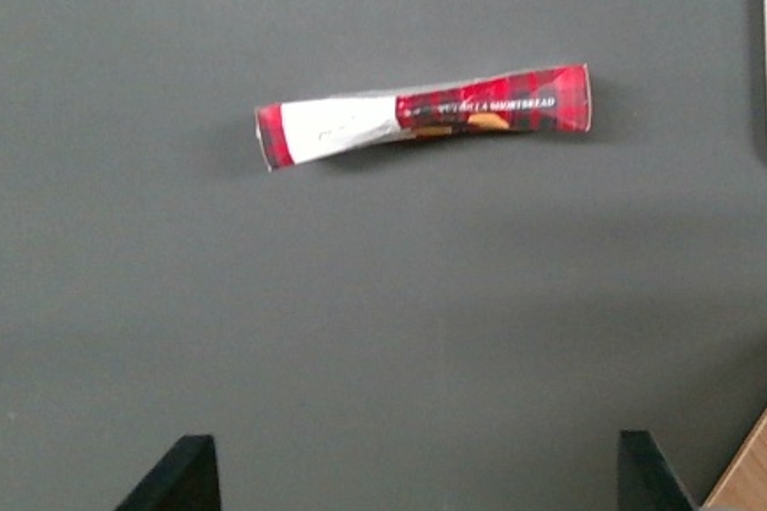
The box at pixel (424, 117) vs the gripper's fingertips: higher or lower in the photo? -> higher
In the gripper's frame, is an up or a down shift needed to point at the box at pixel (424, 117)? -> up
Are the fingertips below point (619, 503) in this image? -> no
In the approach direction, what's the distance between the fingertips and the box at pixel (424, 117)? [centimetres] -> 27.5
